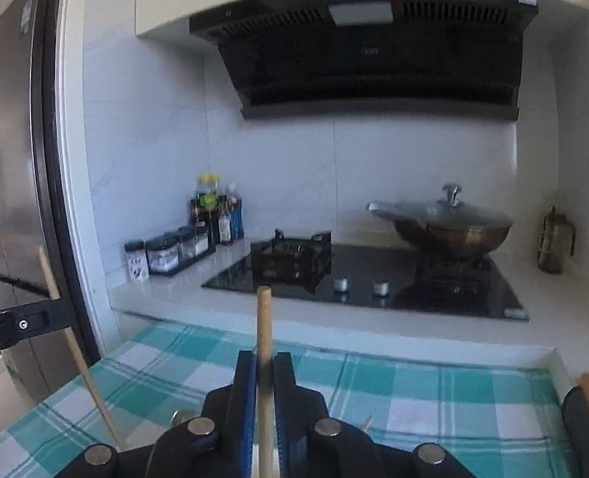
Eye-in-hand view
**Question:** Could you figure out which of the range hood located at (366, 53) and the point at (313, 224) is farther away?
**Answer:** the point at (313, 224)

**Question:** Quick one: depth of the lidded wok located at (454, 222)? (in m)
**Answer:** 0.653 metres

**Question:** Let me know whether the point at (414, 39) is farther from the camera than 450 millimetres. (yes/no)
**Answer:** yes

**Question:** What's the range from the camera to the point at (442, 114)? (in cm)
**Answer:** 93.9 centimetres

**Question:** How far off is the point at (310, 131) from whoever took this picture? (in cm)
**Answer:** 109.2 centimetres

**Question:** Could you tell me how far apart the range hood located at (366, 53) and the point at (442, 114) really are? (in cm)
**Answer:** 31.1 centimetres

